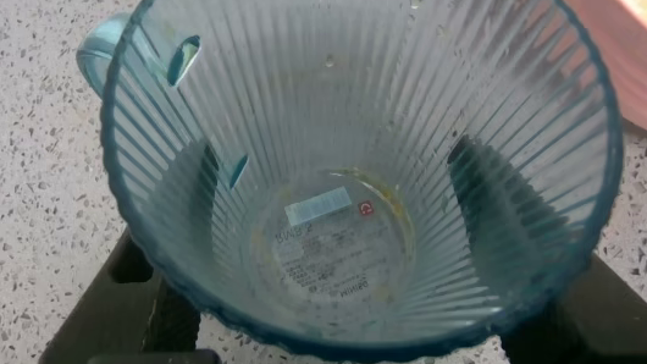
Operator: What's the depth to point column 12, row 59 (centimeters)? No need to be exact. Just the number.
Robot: 21
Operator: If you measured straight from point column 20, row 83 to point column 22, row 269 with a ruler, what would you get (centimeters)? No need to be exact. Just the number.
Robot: 10
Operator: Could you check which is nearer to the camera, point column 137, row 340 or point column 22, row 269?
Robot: point column 137, row 340
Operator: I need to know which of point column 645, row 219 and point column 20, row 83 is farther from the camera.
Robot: point column 20, row 83
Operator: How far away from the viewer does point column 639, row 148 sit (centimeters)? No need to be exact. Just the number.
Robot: 17
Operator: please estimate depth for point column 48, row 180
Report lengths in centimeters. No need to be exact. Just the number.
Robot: 19
